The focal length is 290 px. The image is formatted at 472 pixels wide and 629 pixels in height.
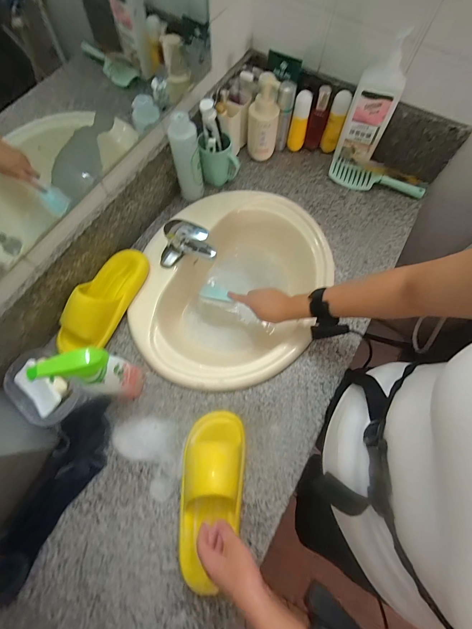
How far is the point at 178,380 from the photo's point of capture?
0.592m

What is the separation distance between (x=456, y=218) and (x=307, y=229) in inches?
17.97

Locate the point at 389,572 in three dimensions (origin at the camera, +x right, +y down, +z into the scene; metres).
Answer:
(0.182, 0.306, 0.339)

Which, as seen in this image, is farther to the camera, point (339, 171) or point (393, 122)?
point (339, 171)

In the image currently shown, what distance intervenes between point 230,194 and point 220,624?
2.841 ft

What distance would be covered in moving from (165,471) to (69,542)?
7.70 inches

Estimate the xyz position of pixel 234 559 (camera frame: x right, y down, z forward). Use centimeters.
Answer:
(-0.3, 32.4, 37.8)

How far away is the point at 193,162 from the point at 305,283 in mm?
408

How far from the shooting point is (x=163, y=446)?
55.9cm

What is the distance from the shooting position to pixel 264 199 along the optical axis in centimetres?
75.8

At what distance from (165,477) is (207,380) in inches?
7.59

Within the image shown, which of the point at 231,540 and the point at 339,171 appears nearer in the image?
the point at 231,540

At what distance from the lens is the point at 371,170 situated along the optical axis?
0.798 meters

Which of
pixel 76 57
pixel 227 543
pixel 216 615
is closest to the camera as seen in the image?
pixel 227 543

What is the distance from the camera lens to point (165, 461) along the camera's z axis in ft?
1.801

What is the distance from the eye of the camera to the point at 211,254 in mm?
650

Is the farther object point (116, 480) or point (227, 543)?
point (116, 480)

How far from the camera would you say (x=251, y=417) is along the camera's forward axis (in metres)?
0.580

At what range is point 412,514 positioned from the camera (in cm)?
26.4

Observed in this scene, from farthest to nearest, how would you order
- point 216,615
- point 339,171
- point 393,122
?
1. point 339,171
2. point 393,122
3. point 216,615

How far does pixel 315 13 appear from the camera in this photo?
0.628m

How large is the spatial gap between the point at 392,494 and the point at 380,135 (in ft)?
2.564

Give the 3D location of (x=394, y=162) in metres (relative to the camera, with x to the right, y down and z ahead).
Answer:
(0.438, -0.419, 0.791)
